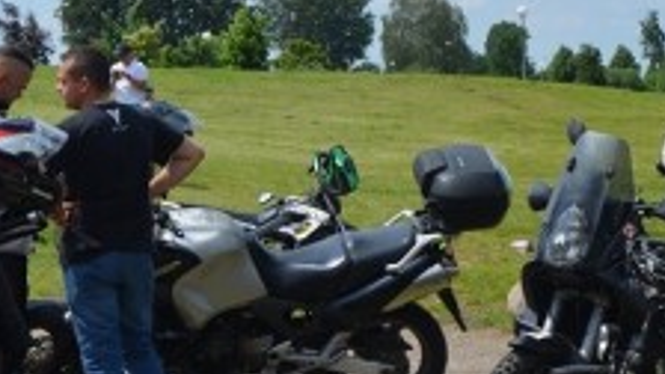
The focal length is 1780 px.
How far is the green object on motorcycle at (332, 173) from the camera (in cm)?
978.1
